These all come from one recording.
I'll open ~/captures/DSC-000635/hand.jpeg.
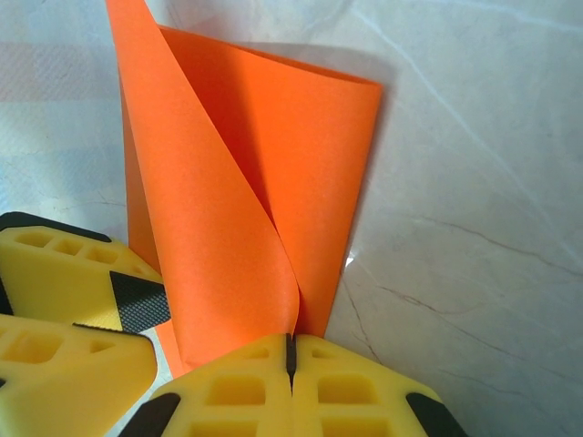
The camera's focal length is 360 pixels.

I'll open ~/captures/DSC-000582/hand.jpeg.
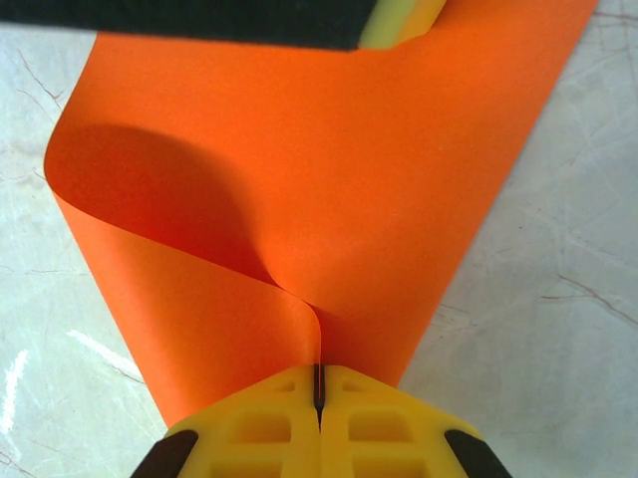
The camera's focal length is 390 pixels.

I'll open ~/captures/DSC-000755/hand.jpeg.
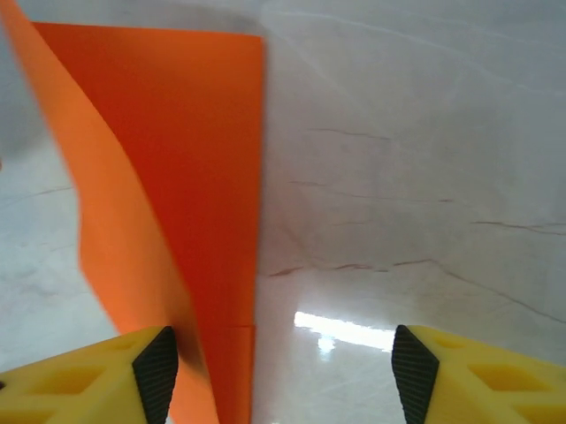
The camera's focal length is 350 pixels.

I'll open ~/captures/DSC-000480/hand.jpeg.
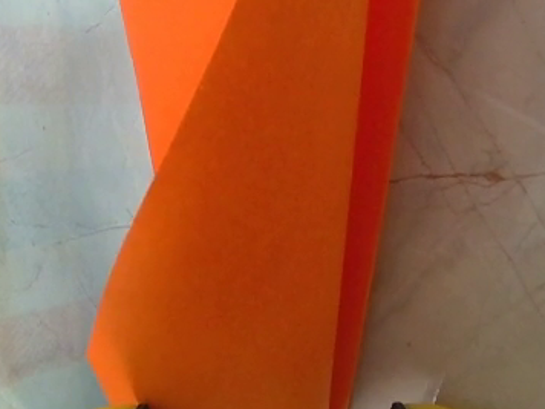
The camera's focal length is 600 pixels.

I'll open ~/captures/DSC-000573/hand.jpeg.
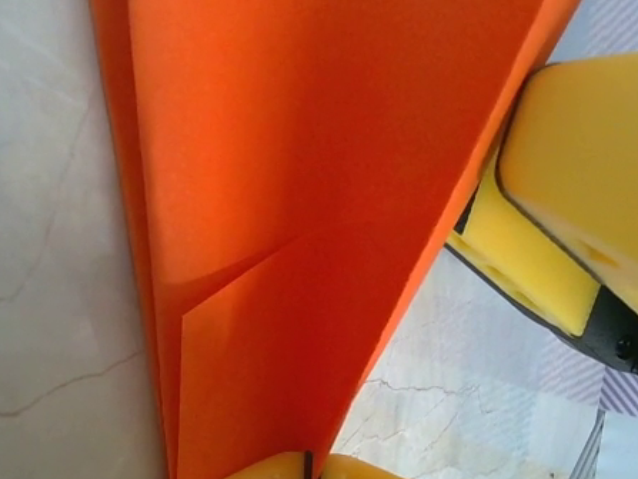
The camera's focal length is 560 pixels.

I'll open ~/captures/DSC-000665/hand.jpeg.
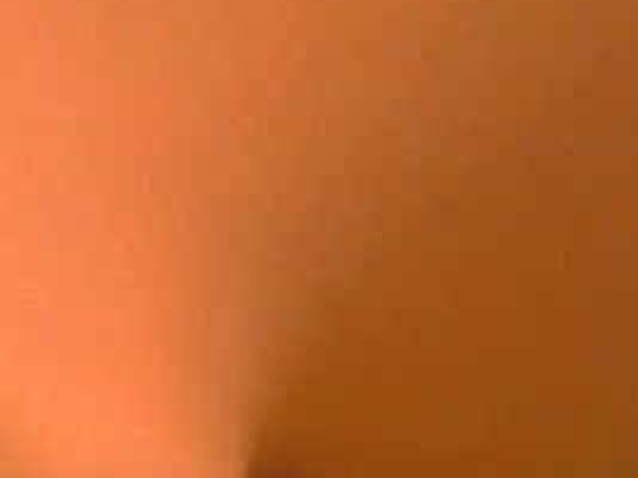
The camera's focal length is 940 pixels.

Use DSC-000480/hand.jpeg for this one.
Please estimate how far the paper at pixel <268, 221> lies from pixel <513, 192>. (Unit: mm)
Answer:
33 mm
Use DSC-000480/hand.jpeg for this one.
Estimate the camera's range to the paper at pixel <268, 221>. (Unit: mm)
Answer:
80 mm
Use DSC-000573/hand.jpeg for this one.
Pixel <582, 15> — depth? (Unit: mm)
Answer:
243 mm
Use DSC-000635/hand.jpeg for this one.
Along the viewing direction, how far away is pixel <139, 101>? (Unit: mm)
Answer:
84 mm
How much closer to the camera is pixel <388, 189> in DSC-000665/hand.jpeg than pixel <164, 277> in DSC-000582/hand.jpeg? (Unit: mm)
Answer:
20 mm
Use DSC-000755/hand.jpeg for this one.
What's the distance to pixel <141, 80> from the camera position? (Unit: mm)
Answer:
120 mm
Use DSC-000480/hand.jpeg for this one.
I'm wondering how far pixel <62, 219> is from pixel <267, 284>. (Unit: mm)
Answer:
125 mm
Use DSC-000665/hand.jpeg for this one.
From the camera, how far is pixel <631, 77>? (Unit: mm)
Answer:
65 mm
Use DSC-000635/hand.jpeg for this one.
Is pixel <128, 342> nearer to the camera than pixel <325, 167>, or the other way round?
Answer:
Pixel <325, 167>
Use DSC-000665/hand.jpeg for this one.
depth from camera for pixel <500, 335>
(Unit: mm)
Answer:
75 mm
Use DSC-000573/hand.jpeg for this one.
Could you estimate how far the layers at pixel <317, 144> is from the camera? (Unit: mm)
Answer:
63 mm
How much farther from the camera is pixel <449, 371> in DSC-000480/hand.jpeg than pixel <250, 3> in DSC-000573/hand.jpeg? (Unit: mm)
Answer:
33 mm
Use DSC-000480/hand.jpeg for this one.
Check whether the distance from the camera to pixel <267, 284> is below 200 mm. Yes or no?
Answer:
Yes
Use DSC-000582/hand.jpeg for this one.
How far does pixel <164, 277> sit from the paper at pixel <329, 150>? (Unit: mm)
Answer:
50 mm
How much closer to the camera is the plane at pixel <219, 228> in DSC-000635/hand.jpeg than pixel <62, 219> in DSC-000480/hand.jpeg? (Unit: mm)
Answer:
101 mm
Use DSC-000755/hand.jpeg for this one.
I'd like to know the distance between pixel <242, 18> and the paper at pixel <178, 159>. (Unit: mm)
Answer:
51 mm
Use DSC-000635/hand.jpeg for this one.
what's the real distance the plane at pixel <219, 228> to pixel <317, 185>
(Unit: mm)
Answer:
29 mm
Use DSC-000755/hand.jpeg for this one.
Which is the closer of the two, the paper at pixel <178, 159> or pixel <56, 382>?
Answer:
Pixel <56, 382>
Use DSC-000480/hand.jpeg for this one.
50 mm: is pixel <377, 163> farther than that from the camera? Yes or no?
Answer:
Yes
